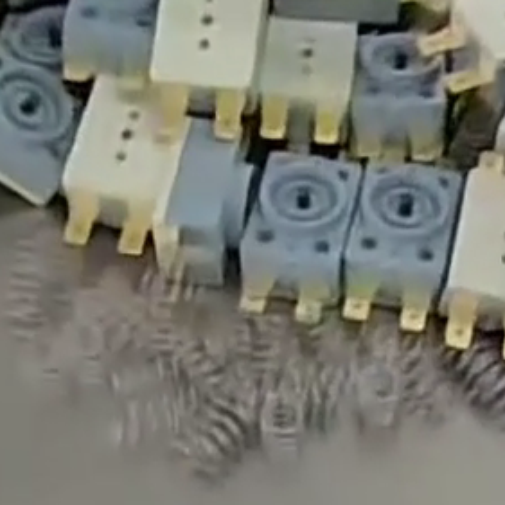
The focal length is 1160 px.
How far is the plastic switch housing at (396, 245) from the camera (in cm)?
30.7
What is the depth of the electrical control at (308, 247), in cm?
30.7
